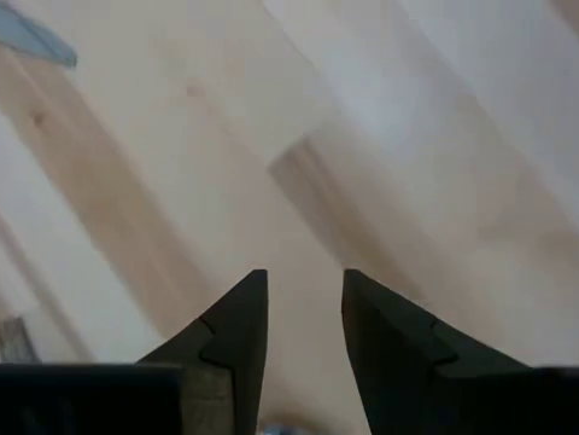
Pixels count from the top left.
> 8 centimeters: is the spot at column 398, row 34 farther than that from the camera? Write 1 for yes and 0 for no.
1
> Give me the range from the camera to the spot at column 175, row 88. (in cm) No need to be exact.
18 centimeters, roughly.
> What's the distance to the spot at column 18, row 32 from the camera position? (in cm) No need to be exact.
About 19 centimeters from the camera.
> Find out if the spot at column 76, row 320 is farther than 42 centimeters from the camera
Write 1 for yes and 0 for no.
0
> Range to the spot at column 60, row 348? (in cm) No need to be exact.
Looks like 19 centimeters.
